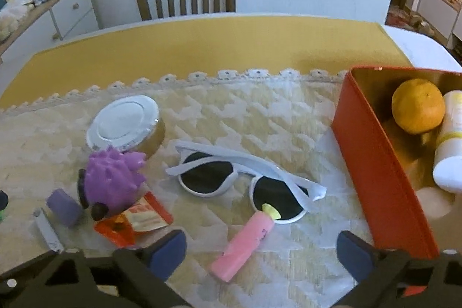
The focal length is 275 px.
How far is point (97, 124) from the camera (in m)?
0.22
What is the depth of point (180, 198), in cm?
20.8
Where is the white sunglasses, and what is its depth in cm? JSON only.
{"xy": [210, 174], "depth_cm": 21.3}
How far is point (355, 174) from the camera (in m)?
0.21
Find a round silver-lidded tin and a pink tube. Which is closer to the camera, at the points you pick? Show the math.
Round silver-lidded tin: pixel (127, 125), depth ≈ 22.0 cm
Pink tube: pixel (241, 246), depth ≈ 17.4 cm
Comparison: 17.4 < 22.0
Closer to the camera: pink tube
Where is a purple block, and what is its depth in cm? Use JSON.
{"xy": [64, 206], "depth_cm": 18.3}
